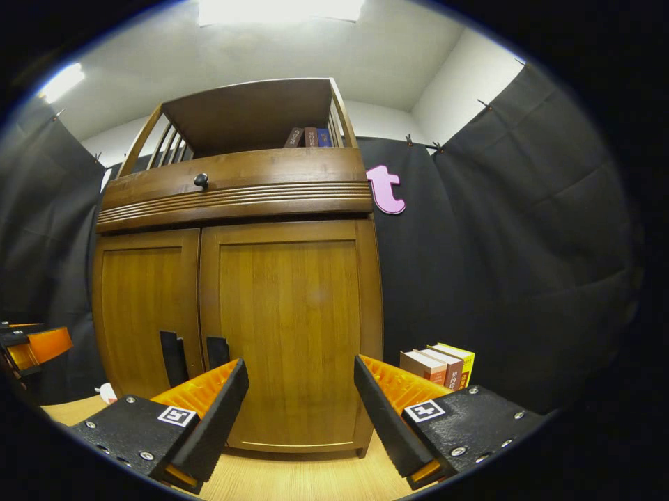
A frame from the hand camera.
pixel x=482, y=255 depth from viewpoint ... 91.4 cm
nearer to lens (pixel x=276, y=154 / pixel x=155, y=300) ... pixel x=155, y=300
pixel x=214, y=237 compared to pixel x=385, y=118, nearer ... pixel x=214, y=237
